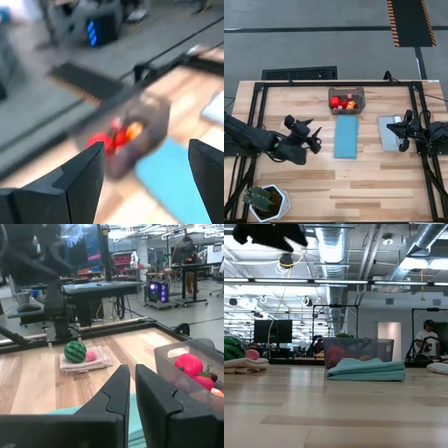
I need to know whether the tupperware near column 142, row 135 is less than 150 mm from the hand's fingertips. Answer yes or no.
no
